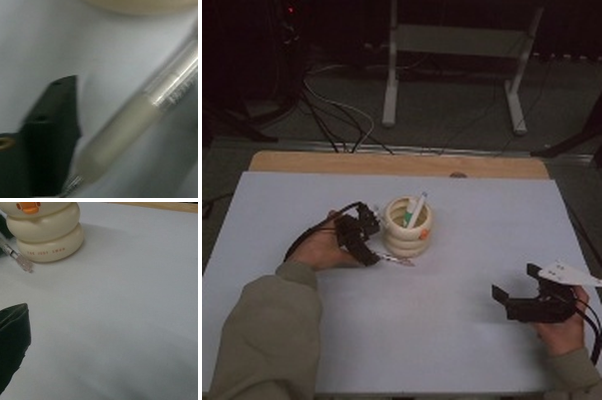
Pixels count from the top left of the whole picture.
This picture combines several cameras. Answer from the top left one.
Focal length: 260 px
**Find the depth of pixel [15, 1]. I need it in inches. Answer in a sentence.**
Pixel [15, 1] sits about 4 inches away.

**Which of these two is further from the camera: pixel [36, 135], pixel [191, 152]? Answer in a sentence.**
I think pixel [191, 152].

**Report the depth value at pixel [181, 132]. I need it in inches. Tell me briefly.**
4 inches, roughly.

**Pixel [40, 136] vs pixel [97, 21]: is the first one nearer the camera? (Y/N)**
Y

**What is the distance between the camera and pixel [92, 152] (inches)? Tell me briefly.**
Roughly 4 inches.

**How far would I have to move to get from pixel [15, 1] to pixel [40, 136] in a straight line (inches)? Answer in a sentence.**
The distance is about 3 inches.

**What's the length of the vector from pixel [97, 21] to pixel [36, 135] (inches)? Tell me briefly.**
Around 2 inches, point to point.

